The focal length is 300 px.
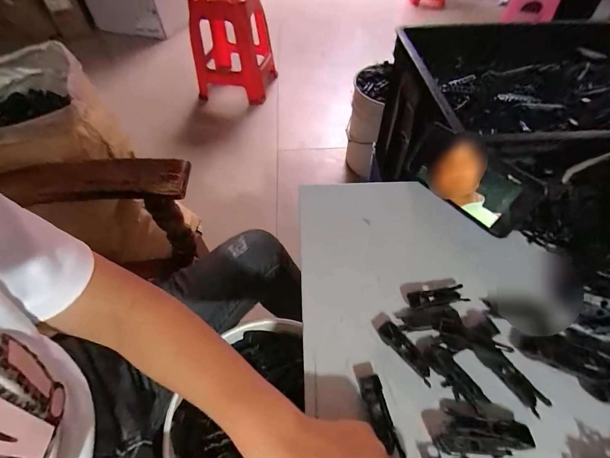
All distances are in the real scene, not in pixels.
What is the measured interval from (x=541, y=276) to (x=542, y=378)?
11.1 cm

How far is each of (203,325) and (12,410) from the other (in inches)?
5.32

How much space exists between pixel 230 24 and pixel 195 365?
172.7 cm

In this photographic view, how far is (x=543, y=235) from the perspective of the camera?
0.387 m

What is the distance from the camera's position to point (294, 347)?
0.573m

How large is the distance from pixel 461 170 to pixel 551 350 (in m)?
0.225

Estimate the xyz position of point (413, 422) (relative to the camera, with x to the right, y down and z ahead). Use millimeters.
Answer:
(98, 174, 274)

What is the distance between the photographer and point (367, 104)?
102.1 centimetres

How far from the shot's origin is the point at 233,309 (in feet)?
1.746

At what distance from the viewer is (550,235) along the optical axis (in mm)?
383

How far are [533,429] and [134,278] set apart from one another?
38.9 cm

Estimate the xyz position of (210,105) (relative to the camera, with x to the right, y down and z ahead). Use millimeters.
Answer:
(-577, -749, 1843)

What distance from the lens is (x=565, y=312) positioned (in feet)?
1.072

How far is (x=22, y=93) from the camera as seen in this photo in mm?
709

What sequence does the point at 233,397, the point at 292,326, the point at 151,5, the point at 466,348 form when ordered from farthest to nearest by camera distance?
the point at 151,5
the point at 292,326
the point at 466,348
the point at 233,397

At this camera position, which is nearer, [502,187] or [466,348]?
[466,348]

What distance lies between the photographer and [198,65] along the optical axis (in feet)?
5.721

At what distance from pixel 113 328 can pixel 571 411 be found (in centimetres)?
41.9

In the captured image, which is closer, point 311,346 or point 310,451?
point 310,451

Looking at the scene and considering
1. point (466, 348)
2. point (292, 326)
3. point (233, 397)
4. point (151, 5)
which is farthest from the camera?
point (151, 5)

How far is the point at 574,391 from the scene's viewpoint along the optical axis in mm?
281

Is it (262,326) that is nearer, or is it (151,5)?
(262,326)

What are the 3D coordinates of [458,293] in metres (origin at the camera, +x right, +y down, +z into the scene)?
(0.174, 0.073, 0.343)
